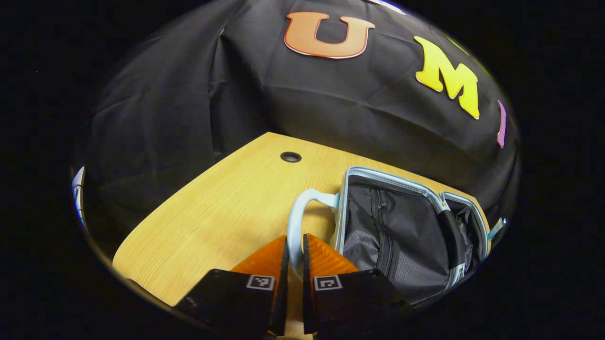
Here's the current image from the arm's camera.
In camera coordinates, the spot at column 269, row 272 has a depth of 73 millimetres.
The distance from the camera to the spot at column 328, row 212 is 213 millimetres.
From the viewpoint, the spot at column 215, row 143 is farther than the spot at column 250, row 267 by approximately 449 millimetres.
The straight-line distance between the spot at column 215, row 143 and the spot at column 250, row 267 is 584 millimetres.
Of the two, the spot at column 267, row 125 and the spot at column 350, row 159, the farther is the spot at column 267, row 125.
